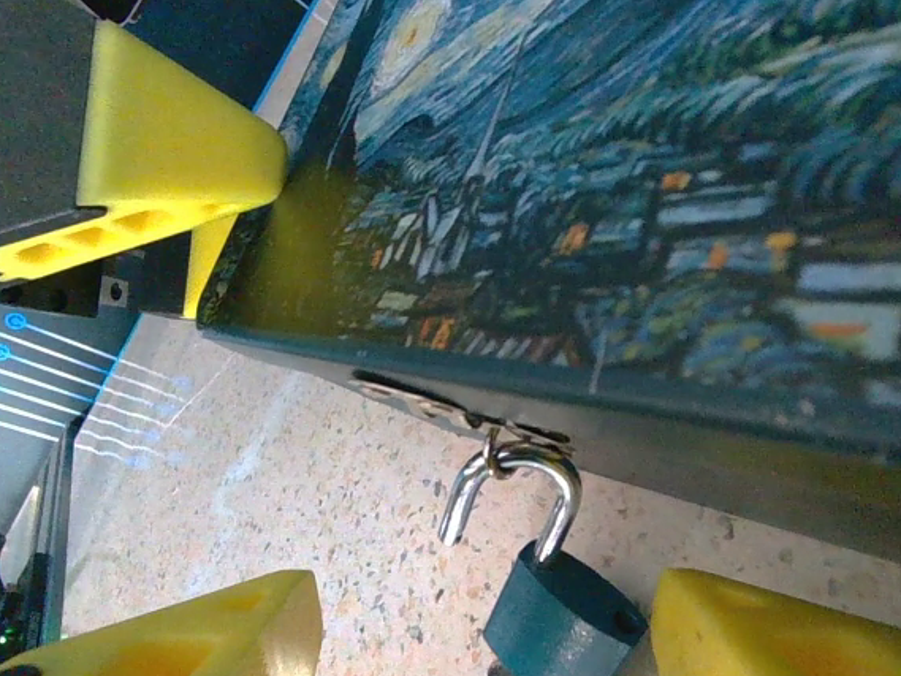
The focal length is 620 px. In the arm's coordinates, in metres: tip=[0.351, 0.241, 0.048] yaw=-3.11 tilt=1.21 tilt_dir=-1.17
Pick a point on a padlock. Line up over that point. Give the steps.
Padlock: pixel (562, 611)
Spot straight below the gripper: (567, 622)
Offset right in the picture ~ 0.000 m
Offset up in the picture ~ 0.002 m
Picture right, in the arm's axes = (cos(yaw), sin(yaw)) = (cos(-3.11), sin(-3.11)) = (-1.000, -0.032)
Picture up, in the arm's axes = (-sin(yaw), cos(yaw)) = (0.032, -1.000)
Move = offset right * picture right + offset up * picture up = 0.000 * (-1.000, -0.032) + 0.002 * (0.032, -1.000) = (0.000, -0.002) m
New position = tip + move = (0.351, 0.241) + (0.000, -0.002) = (0.351, 0.239) m
Distance to move = sqrt(0.000**2 + (-0.002)**2) = 0.002 m
Lined up already (within 0.02 m)? 0.002 < 0.02, so yes
